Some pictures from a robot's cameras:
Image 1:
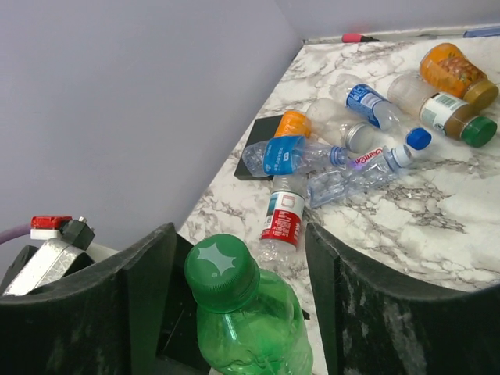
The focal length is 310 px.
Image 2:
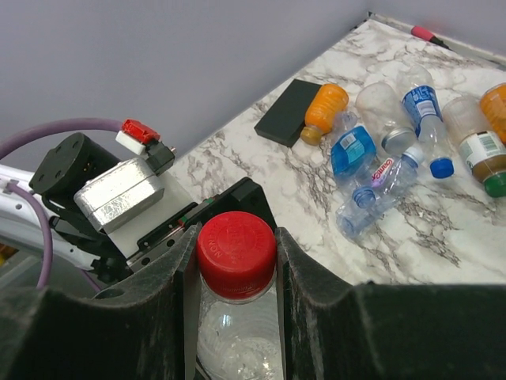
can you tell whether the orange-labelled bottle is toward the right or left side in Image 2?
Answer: Right
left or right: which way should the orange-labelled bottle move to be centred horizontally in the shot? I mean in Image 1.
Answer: Left
